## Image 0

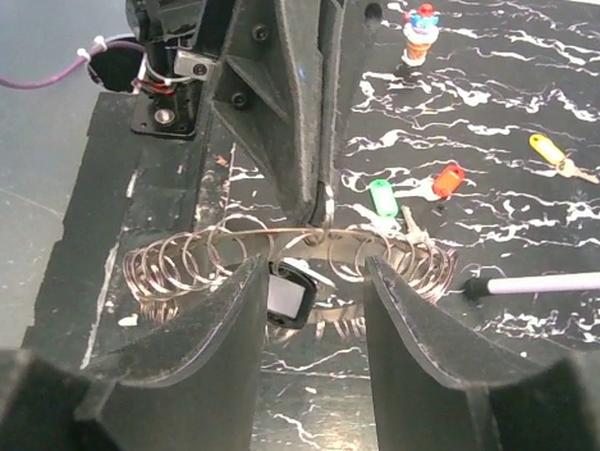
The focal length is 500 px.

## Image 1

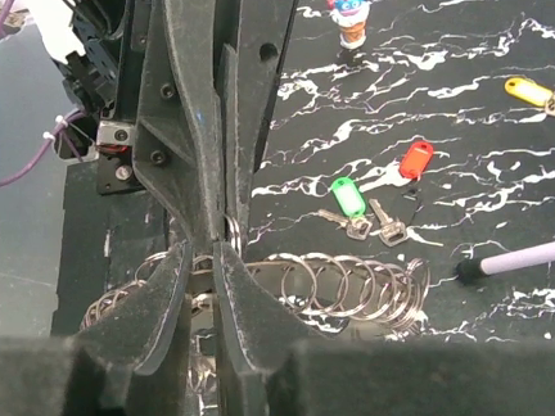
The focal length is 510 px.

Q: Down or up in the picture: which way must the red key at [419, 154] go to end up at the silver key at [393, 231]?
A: Down
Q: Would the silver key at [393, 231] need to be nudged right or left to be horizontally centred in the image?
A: Left
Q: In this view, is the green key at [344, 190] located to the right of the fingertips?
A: Yes
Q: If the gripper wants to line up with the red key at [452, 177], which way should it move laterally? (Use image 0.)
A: Right
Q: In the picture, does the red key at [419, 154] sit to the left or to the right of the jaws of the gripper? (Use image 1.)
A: Right
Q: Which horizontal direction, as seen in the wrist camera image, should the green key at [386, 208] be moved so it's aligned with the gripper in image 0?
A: Left
